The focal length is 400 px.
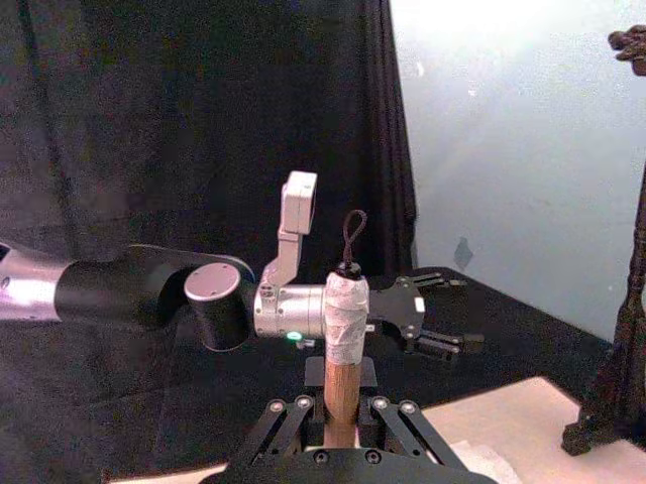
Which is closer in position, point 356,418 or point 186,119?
point 356,418

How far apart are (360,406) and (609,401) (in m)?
0.345

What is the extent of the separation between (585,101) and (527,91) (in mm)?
106

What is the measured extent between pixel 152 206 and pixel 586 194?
2.646 ft

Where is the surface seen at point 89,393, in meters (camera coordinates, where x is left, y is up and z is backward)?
(0.515, -0.338, -0.877)

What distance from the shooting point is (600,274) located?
54.5 cm

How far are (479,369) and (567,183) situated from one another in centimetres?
30.0

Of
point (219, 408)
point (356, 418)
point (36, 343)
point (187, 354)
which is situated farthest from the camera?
point (36, 343)

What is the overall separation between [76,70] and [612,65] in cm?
90.1

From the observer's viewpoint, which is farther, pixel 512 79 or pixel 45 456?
pixel 45 456

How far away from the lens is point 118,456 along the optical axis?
0.926 m

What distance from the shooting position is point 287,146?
951 millimetres

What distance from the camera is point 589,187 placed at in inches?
21.23

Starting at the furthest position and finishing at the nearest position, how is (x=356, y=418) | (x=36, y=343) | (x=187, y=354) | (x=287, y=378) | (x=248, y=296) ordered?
(x=36, y=343) → (x=187, y=354) → (x=287, y=378) → (x=248, y=296) → (x=356, y=418)

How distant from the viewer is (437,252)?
96.2cm

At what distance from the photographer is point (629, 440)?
37.4 cm

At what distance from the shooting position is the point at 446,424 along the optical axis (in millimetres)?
425

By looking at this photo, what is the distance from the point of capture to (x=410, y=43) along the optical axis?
91.2cm

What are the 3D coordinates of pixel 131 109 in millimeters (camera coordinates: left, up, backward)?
(394, 278, -824)

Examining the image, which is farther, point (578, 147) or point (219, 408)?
point (578, 147)

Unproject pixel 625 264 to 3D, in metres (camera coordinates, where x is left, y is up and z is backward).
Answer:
(-0.394, -0.029, -0.509)

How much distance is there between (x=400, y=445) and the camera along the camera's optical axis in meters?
0.115

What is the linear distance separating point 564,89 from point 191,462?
26.16 inches
